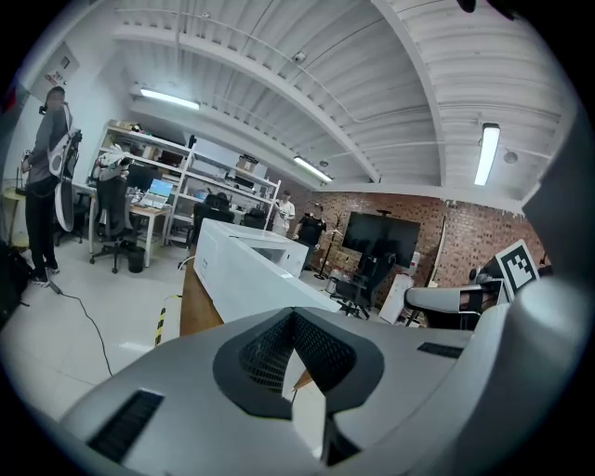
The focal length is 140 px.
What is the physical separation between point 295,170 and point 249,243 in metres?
4.11

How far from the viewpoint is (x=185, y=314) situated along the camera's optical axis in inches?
12.82

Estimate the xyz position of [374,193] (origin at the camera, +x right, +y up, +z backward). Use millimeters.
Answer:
(1971, 1015, -3123)

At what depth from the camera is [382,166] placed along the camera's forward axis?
2668 millimetres

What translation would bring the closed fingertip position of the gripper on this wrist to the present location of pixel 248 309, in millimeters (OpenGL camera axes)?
(-111, -114, -175)

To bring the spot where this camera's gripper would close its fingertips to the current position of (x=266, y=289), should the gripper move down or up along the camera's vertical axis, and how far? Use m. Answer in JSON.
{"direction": "down", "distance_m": 0.054}

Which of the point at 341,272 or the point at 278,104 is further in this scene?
the point at 341,272

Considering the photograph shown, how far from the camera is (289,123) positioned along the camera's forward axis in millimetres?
2292

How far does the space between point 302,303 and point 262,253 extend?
0.57 meters

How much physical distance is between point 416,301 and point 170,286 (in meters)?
1.98

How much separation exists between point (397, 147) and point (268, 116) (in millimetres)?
2445

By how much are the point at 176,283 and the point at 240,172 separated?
7.733ft

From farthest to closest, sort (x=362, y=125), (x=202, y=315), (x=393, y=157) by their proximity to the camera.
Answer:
1. (x=393, y=157)
2. (x=362, y=125)
3. (x=202, y=315)

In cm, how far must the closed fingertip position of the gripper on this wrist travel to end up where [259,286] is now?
18.9

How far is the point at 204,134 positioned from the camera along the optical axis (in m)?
2.48

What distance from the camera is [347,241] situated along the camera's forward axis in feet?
8.34

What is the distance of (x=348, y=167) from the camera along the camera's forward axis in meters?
3.34

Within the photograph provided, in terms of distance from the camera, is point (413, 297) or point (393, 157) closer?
point (413, 297)

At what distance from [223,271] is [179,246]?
281.3cm

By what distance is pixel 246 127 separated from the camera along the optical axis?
2.58 metres

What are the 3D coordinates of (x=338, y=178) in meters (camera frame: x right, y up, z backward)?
(1.405, 1.772, -4.154)

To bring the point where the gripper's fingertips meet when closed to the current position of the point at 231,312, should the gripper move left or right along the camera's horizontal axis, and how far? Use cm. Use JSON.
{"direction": "left", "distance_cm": 17.3}

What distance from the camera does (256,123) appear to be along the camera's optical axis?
8.123 ft

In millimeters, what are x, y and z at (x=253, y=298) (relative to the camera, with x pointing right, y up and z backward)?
(-89, -139, -280)

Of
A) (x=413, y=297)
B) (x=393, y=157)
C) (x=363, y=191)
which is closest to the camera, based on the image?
(x=413, y=297)

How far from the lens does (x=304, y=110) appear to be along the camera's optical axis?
5.316 ft

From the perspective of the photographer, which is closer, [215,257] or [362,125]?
[215,257]
